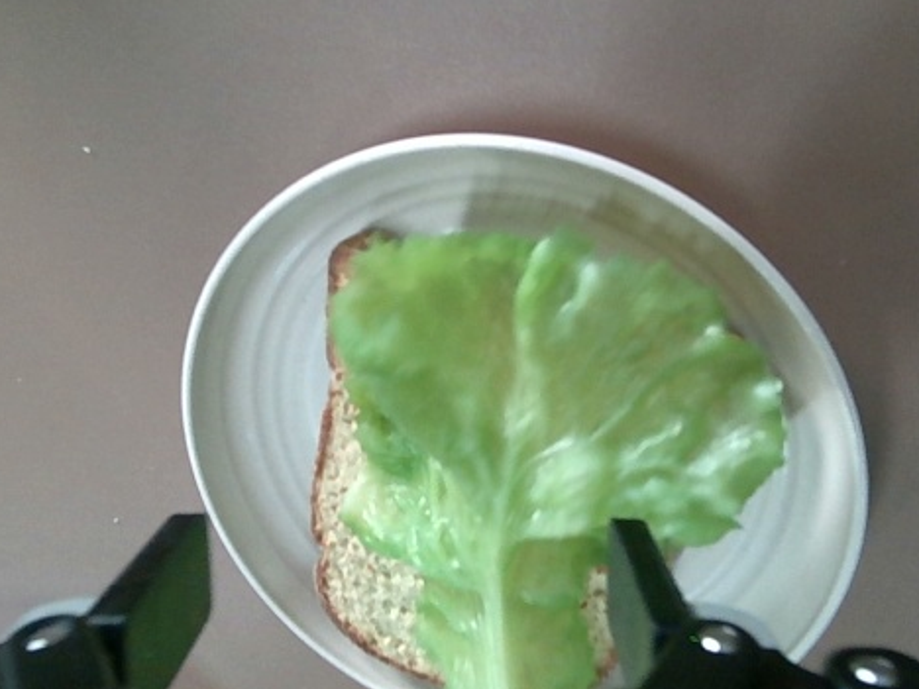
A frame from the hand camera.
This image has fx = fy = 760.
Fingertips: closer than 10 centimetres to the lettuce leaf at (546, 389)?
yes
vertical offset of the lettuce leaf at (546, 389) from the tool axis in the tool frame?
2.4 centimetres up
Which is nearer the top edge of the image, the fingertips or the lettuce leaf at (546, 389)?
the lettuce leaf at (546, 389)
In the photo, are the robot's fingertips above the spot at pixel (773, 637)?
yes
